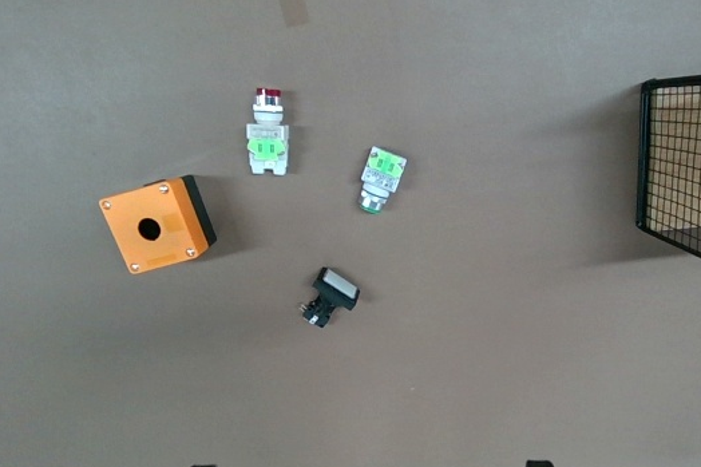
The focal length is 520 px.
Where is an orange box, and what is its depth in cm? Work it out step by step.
Pixel: (158, 222)
Opposite edges: (115, 239), (205, 210)
Apparent size = √((205 − 115)² + (239 − 210)²) = 95 px
True size ≈ 9.0 cm
Distance = focal length × true size ÷ apparent size = 520 × 9.0 ÷ 95 = 49.3 cm
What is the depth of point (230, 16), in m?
0.500
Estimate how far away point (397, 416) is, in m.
0.646
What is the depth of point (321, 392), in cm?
63.1
